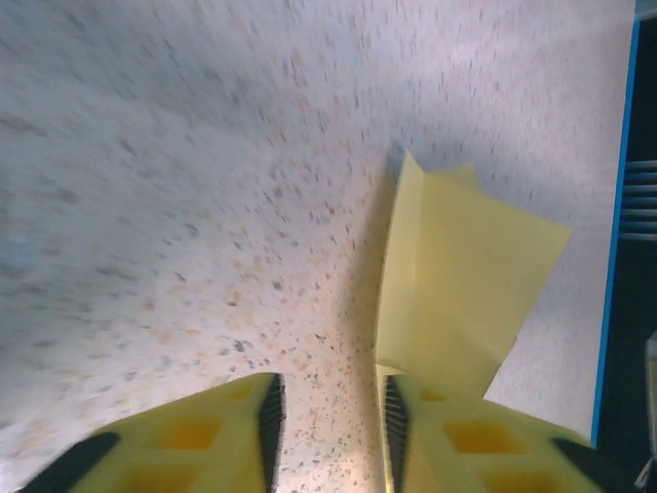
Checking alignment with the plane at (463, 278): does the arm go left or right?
right
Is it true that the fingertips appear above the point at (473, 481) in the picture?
yes
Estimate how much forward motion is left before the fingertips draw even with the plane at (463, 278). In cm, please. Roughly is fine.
11
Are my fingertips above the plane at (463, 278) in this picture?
no
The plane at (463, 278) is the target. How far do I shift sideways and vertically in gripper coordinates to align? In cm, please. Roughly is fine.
7 to the right, 4 down
